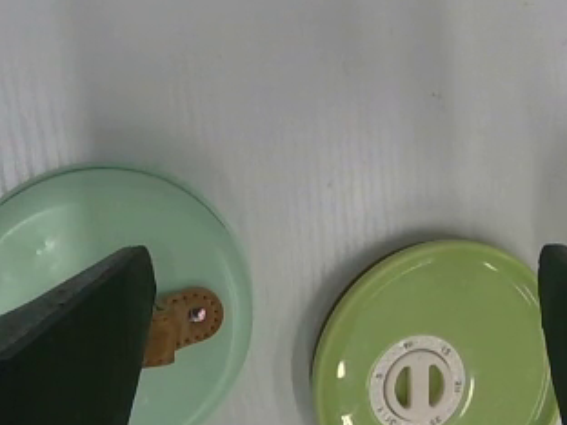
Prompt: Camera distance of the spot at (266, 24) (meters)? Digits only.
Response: 0.272

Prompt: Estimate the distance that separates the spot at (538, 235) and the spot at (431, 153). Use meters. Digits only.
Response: 0.065

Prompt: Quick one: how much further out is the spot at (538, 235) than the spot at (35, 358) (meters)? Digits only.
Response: 0.209

